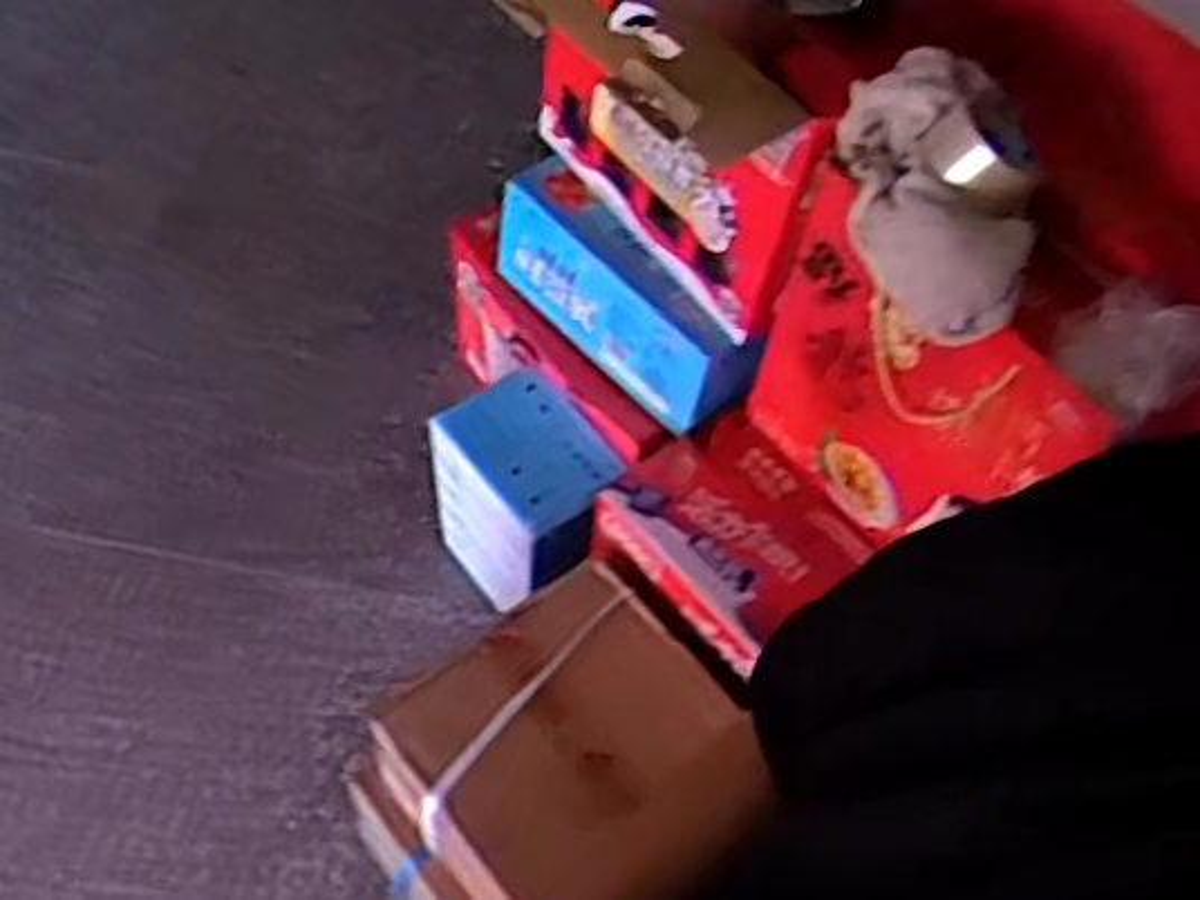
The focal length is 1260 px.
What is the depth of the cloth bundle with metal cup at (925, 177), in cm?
105.6
